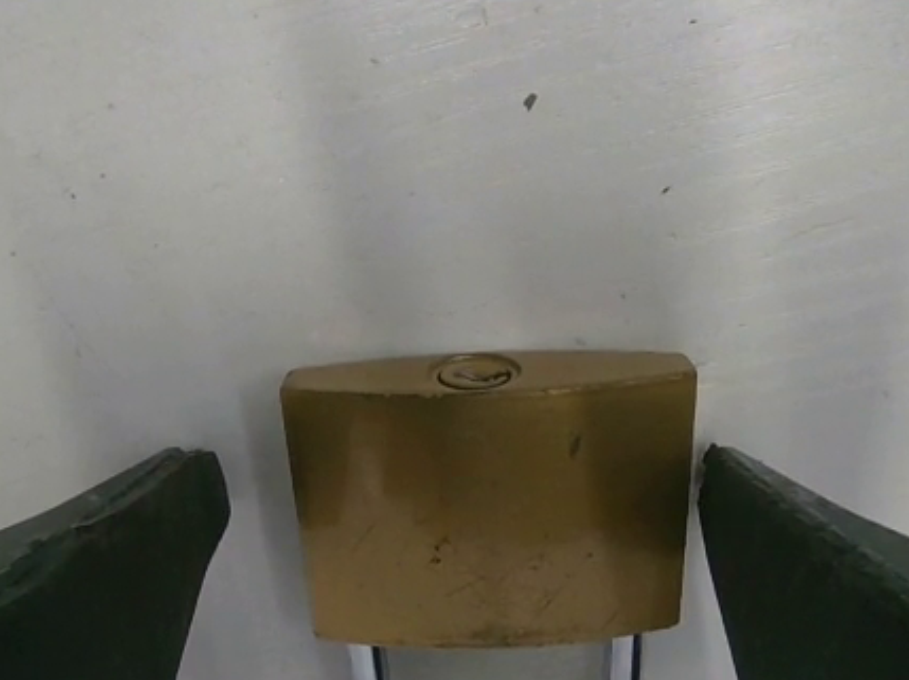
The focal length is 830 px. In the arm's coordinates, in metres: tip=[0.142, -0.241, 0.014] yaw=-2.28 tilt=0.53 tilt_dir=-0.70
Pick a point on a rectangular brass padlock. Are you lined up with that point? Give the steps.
Rectangular brass padlock: at (490, 500)
Going straight down, the gripper lands at: (452, 466)
Gap right in the picture ≈ 0.006 m
Gap up in the picture ≈ 0.001 m
Picture right, in the arm's axes = (cos(yaw), sin(yaw)) = (cos(-2.28), sin(-2.28)) = (-0.651, -0.759)
Picture up, in the arm's axes = (-sin(yaw), cos(yaw)) = (0.759, -0.651)
Move = gap right × picture right + gap up × picture up = 0.006 × (-0.651, -0.759) + 0.001 × (0.759, -0.651) = (-0.003, -0.005) m
Target = tip + move = (0.142, -0.241) + (-0.003, -0.005) = (0.139, -0.246) m
Distance to move = √((-0.003)² + (-0.005)²) = 0.006 m
Lined up (within 0.02 m)? 0.006 < 0.02, so yes
